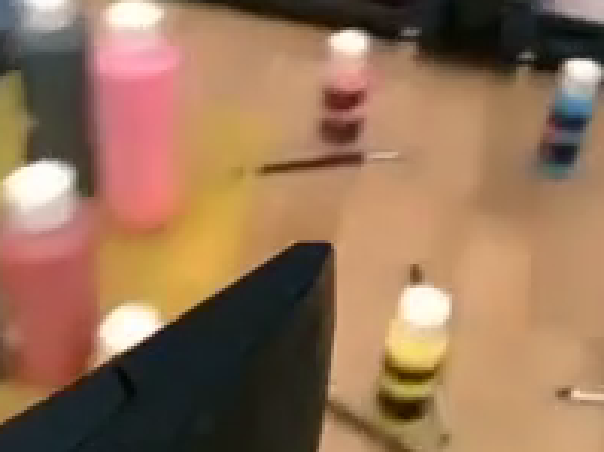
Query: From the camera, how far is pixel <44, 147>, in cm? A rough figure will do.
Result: That's 66 cm.
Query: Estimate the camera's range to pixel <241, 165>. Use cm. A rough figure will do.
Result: Looks like 75 cm.
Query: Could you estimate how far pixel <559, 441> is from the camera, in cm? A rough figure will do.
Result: I'd say 60 cm.
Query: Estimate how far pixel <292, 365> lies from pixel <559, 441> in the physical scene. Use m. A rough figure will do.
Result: ~0.55 m
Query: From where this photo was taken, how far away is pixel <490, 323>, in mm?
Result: About 662 mm from the camera.
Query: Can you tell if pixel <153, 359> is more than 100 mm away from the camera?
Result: No.
